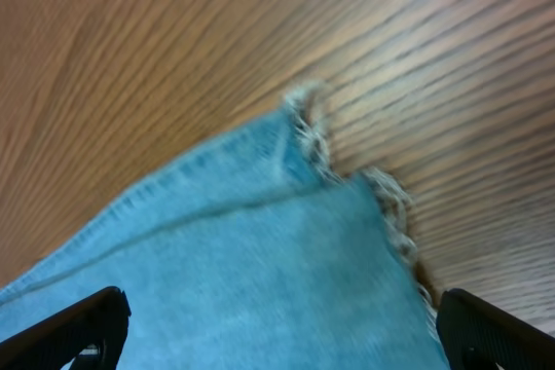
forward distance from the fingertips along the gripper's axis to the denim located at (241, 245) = 115 mm.
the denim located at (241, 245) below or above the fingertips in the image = Above.
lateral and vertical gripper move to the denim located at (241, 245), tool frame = Left by 29 mm, down by 60 mm.
